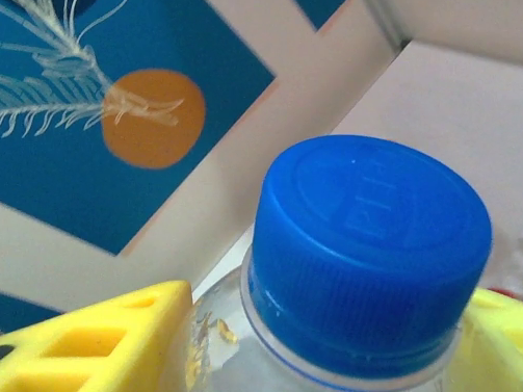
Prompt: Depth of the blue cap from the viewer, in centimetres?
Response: 6.0 cm.

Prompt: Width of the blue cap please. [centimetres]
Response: 3.6 cm.

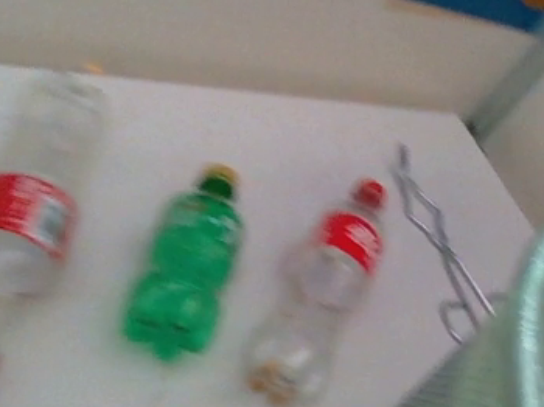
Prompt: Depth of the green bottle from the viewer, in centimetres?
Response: 37.2 cm.

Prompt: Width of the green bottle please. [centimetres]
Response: 5.5 cm.

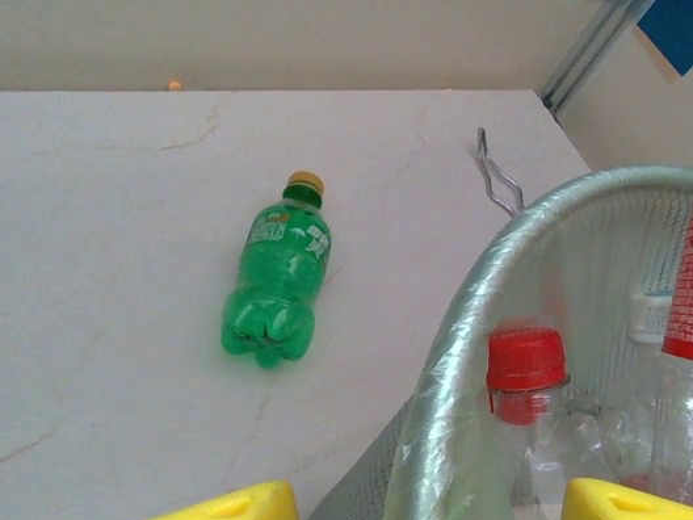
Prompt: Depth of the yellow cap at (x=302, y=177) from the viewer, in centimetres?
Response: 41.4 cm.

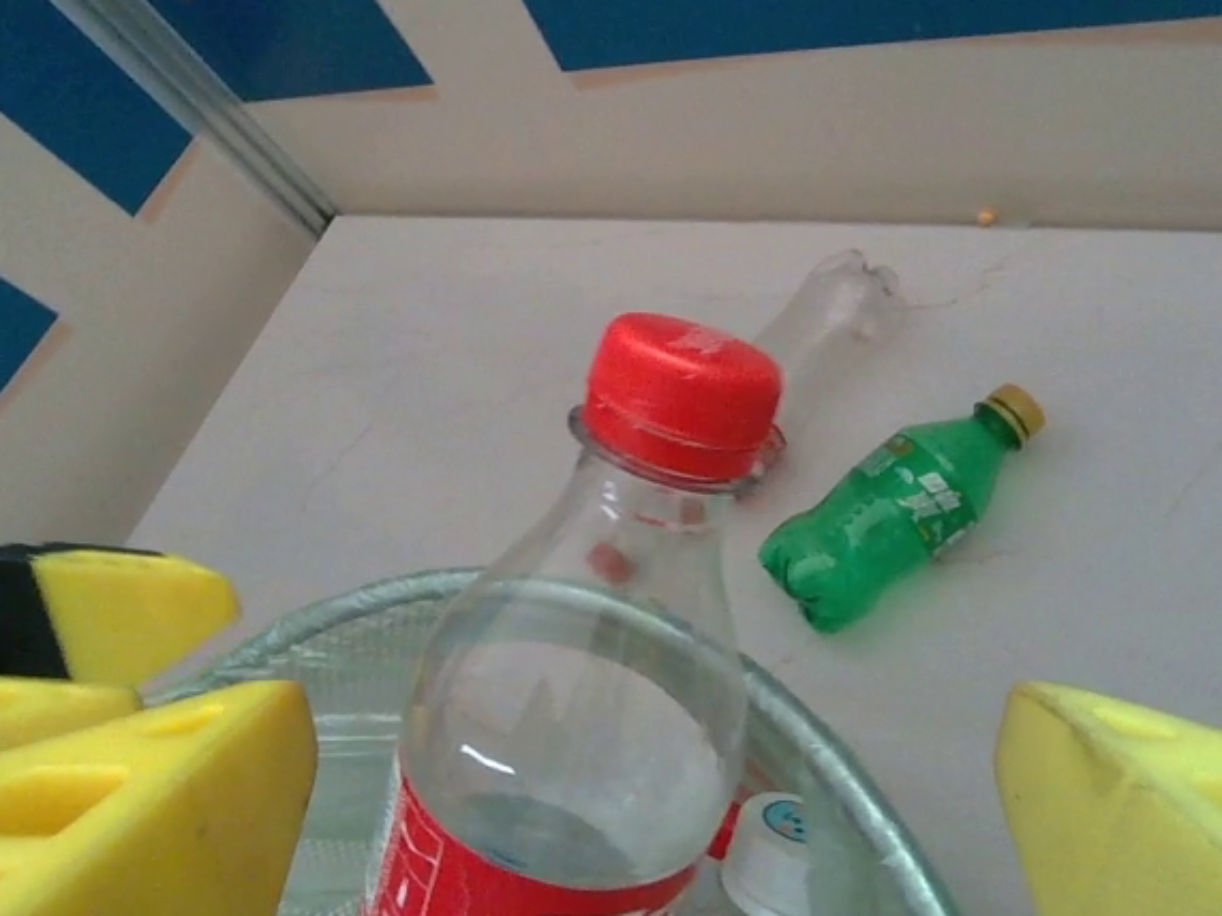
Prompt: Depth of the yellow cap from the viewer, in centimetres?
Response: 42.8 cm.

